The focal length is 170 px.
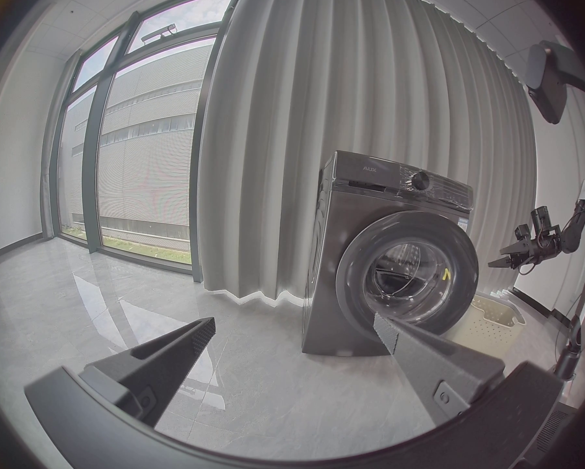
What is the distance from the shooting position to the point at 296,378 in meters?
0.556

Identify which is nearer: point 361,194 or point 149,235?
point 361,194

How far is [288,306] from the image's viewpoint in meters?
1.024

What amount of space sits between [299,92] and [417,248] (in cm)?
92.5

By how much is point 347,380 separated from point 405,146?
1.267m

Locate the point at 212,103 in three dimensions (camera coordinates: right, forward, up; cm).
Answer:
(-43.3, 71.9, 71.3)

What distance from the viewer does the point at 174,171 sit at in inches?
41.56

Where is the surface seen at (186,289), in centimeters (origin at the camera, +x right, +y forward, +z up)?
(-73.7, 102.4, -38.2)

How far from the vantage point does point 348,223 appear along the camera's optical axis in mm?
514

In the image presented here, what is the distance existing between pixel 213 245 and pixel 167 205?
632mm

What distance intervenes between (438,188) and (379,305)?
483 mm

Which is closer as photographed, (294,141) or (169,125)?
(294,141)

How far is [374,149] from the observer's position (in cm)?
86.6

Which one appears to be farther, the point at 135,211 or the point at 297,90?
the point at 135,211

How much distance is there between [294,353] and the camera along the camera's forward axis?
68.2cm

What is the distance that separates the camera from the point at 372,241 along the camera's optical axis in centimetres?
51.6

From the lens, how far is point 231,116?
77.2cm

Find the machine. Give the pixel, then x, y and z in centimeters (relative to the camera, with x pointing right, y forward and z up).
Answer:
(342, 244), at (16.3, 53.2, -3.2)
